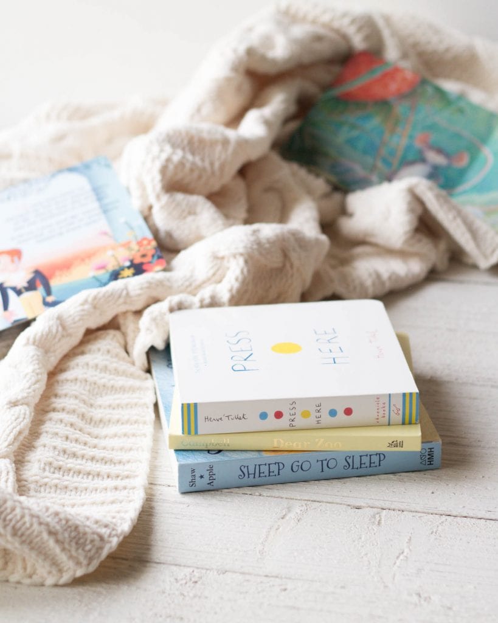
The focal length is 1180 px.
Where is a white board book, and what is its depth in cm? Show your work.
Location: (289, 367)
Edge pixels: (174, 365), (411, 372)
Size in pixels = √((411 − 174)² + (372 − 365)²) = 237 px
Real size ≈ 16.3 cm
Depth = focal length × real size / size in pixels = 1180 × 16.3 / 237 = 81.2 cm
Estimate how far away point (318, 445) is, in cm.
79.0
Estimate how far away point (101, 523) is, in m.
0.745
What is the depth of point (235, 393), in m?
0.787
